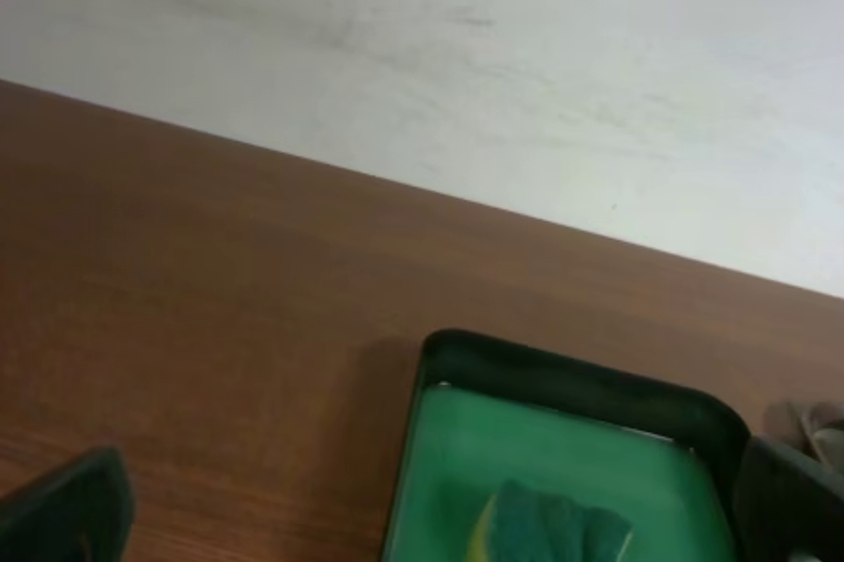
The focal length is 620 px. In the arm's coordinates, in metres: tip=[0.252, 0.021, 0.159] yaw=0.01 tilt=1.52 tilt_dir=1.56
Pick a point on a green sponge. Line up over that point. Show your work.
Green sponge: at (547, 543)
Spot straight below the gripper: below the image
Gap right in the image ≈ 0.082 m
Gap up in the image ≈ 0.100 m
Image right, in the arm's axes = (cos(yaw), sin(yaw)) = (cos(0.01), sin(0.01)) = (1.000, 0.010)
Image up, in the arm's axes = (-sin(yaw), cos(yaw)) = (-0.010, 1.000)
Move = gap right × image right + gap up × image up = 0.082 × (1.000, 0.010) + 0.100 × (-0.010, 1.000) = (0.081, 0.101) m
Target = tip + move = (0.252, 0.021) + (0.081, 0.101) = (0.333, 0.122) m
Length of the move = √(0.081² + 0.101²) = 0.129 m
Lined up to begin with (within 0.02 m)? 0.129 ≥ 0.02, so no
